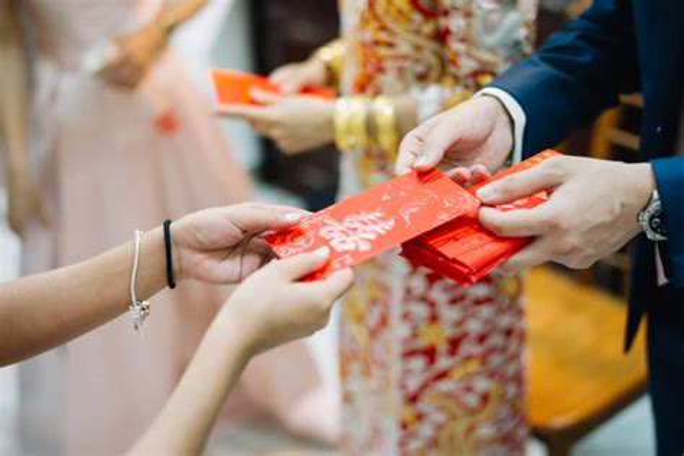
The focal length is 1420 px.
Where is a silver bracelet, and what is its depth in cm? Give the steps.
Location: (137, 305)
Opposite edges: (136, 230), (140, 334)
Size in pixels = √((140 − 136)² + (334 − 230)²) = 104 px
True size ≈ 8.6 cm
Distance from the camera = focal length × true size ÷ size in pixels = 1420 × 8.6 ÷ 104 = 117.4 cm
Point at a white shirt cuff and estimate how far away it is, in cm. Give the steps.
Location: (514, 117)
Opposite edges: (494, 87), (521, 158)
Size in pixels = √((521 − 494)² + (158 − 87)²) = 76 px
True size ≈ 6.6 cm
Distance from the camera = focal length × true size ÷ size in pixels = 1420 × 6.6 ÷ 76 = 123.3 cm
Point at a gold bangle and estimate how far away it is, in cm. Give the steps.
Location: (386, 123)
Opposite edges: (381, 95), (388, 152)
Size in pixels = √((388 − 381)² + (152 − 95)²) = 57 px
True size ≈ 5.7 cm
Distance from the camera = focal length × true size ÷ size in pixels = 1420 × 5.7 ÷ 57 = 142.0 cm
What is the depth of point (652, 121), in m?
1.217
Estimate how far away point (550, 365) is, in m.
1.705
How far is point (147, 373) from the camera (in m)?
1.855
